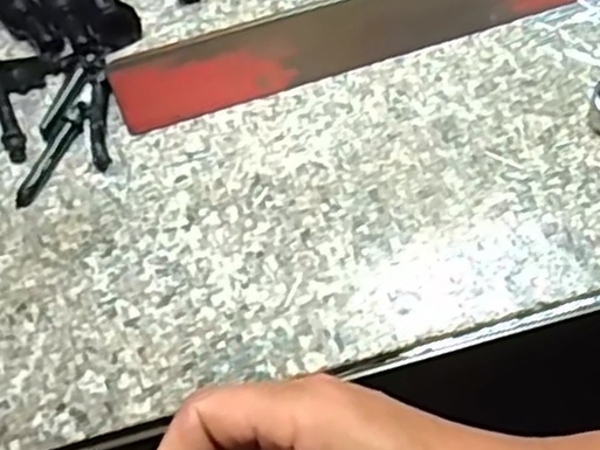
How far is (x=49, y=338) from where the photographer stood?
38.8 cm

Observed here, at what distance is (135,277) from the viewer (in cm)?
39.2

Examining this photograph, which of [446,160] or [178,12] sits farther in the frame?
[178,12]

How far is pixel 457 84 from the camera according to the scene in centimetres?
40.5

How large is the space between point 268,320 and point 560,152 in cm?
15.8

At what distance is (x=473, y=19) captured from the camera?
0.412 m

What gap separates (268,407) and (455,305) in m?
0.122

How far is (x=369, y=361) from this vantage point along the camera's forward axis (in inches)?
13.93

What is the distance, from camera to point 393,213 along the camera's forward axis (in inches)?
14.96

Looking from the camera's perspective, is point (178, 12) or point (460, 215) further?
point (178, 12)

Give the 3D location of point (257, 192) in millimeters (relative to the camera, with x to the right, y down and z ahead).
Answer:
(-18, -16, 399)

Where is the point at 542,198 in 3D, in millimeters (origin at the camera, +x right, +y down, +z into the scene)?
(114, -13, 368)

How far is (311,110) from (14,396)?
0.185 metres

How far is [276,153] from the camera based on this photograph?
407 mm

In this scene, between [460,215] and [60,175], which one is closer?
[460,215]

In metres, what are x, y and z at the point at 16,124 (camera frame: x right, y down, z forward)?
(-0.138, -0.051, 0.439)

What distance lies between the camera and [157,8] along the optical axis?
465 millimetres

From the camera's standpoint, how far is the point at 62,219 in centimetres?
41.4

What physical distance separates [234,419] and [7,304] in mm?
174

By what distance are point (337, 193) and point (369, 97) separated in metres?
0.056

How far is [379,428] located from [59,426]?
171mm
